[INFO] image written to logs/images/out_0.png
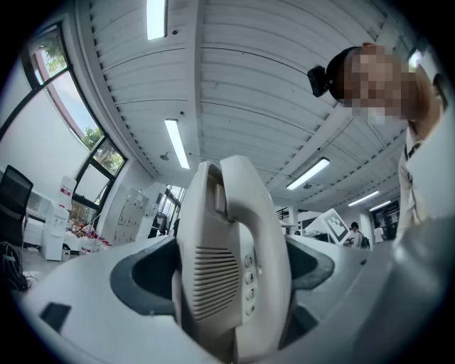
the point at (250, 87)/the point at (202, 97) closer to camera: The point at (250, 87).
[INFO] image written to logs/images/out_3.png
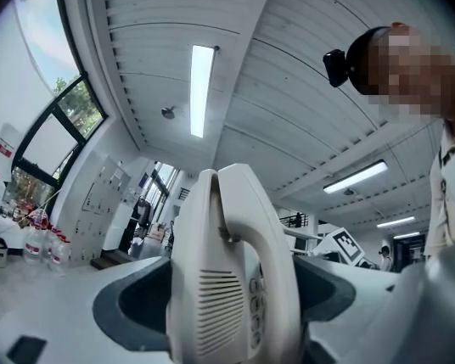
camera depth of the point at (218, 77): 1.40 meters.
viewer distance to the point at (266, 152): 2.39 meters.
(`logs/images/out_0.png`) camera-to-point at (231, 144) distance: 2.10 meters.
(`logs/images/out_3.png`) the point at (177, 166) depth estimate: 3.25 meters.
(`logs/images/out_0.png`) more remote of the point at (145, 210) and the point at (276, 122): The point at (145, 210).
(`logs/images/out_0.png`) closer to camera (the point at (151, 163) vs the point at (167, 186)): The point at (151, 163).
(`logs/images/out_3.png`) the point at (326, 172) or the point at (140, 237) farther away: The point at (140, 237).
